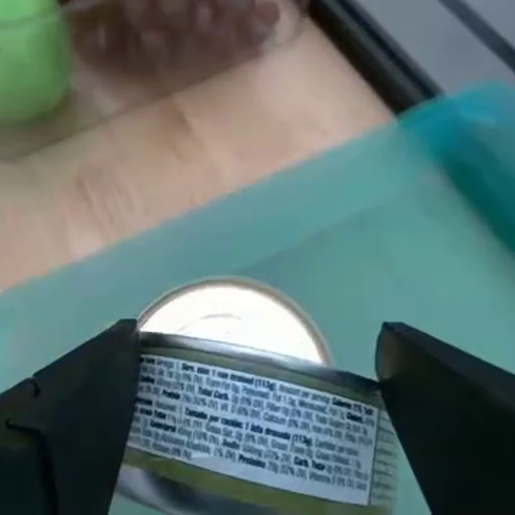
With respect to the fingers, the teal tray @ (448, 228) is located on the right.
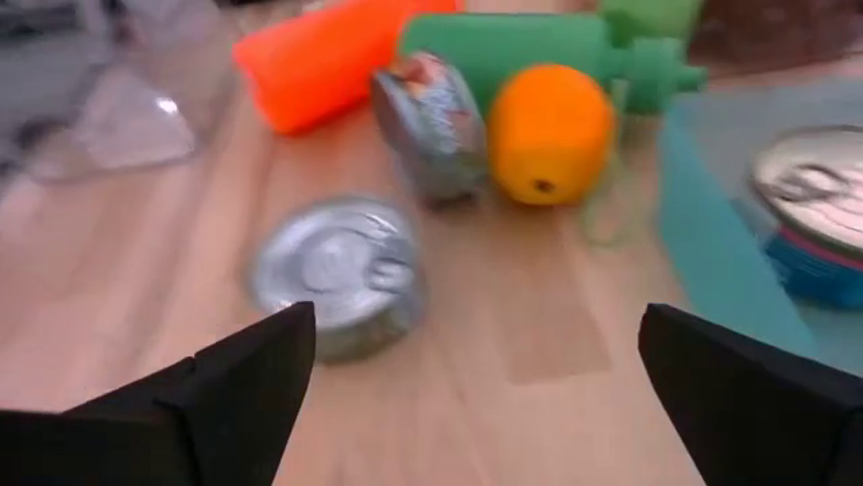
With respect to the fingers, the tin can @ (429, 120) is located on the left.
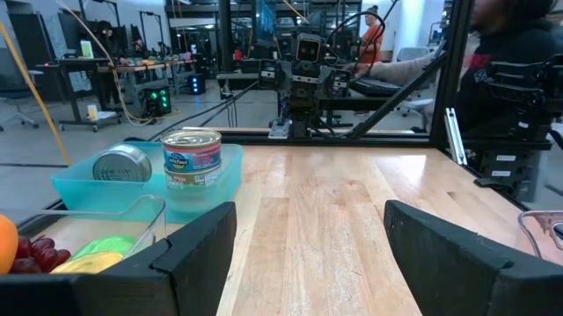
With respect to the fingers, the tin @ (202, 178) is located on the left.
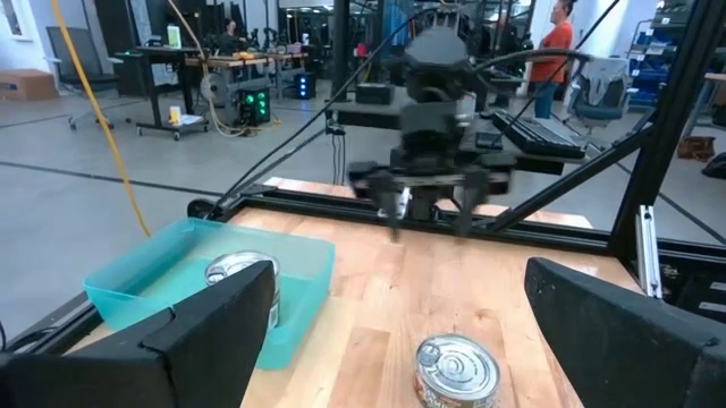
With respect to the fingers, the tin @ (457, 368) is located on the right.
